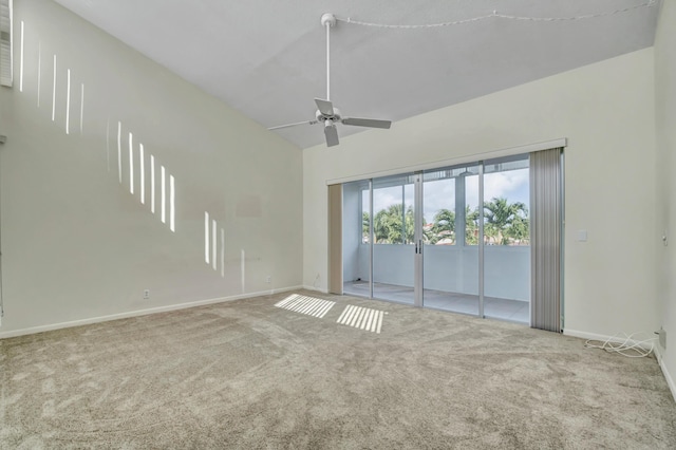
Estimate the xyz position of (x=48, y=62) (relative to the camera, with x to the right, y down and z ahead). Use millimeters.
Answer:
(-3782, -2115, 4203)

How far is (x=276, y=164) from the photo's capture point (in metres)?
6.70

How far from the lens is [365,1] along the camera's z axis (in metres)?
3.34

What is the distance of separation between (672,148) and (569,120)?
1440 millimetres

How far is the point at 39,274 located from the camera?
13.4 feet

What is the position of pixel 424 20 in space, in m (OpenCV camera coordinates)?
(0.93, -2.21, 3.48)

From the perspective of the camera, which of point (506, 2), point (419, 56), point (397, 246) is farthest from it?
point (397, 246)

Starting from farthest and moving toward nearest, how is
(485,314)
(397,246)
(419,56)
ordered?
(397,246) > (485,314) > (419,56)

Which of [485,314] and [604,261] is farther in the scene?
[485,314]

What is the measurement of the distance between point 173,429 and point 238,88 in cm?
490

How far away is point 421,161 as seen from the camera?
5.25 metres

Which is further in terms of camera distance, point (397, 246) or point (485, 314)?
point (397, 246)

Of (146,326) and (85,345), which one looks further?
(146,326)

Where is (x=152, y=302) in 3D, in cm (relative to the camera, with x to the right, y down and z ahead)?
(-289, 121, 502)

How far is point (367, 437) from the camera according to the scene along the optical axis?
1.98 meters

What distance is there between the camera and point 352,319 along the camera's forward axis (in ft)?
15.5

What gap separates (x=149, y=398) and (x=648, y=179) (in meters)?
5.15

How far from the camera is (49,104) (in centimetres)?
421

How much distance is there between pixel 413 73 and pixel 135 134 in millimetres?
4166

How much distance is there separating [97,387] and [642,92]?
19.6 feet

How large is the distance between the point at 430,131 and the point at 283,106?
2528mm

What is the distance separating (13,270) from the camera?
3.90 metres

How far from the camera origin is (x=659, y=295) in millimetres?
3139
